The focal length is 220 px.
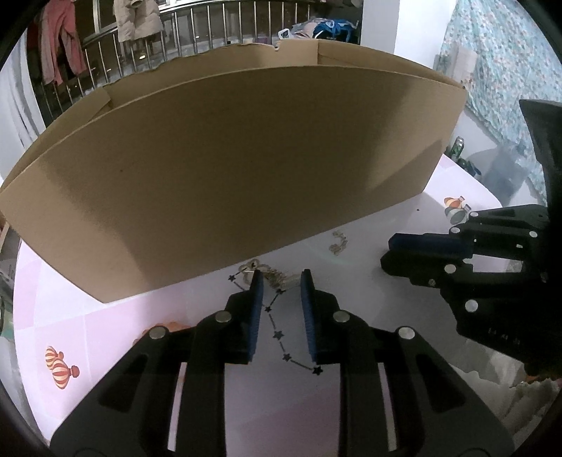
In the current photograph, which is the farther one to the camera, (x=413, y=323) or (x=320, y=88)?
(x=413, y=323)

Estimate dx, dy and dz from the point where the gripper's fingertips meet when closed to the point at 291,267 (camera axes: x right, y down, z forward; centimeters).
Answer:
(0.6, -0.7, 0.5)

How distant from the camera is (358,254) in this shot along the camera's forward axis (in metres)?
0.140

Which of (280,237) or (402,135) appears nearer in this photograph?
(402,135)

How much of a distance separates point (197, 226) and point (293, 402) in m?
0.103

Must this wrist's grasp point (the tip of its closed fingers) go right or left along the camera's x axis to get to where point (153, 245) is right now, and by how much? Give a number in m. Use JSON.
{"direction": "left", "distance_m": 0.063}

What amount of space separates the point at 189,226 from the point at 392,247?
124mm

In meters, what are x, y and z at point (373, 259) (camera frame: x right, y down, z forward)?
(0.063, 0.024, 0.138)

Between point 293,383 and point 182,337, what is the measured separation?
0.063 meters

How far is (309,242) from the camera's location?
147 mm

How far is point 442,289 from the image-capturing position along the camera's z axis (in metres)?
0.088

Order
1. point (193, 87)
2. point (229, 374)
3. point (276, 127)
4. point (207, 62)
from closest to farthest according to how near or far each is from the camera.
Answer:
point (193, 87) → point (276, 127) → point (229, 374) → point (207, 62)

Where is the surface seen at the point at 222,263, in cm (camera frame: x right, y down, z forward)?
(-3.7, 2.4, 12.9)

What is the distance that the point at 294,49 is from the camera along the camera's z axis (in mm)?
215

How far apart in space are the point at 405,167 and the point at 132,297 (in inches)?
8.27

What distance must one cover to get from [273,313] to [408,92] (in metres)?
0.138

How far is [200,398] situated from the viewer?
0.135ft

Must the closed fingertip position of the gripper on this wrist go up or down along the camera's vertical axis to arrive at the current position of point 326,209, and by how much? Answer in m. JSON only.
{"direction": "up", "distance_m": 0.044}

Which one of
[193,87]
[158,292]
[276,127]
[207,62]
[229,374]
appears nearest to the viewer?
[193,87]

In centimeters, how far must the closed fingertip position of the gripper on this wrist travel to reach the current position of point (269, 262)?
1.5

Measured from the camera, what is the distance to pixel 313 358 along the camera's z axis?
0.068 m

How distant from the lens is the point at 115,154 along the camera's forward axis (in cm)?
5.2

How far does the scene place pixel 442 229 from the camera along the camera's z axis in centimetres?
15.4

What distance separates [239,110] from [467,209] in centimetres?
23.9

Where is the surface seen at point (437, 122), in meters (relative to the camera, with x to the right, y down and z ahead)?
(0.102, -0.067, 0.104)

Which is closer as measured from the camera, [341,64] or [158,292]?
[158,292]

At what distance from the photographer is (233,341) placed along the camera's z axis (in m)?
0.069
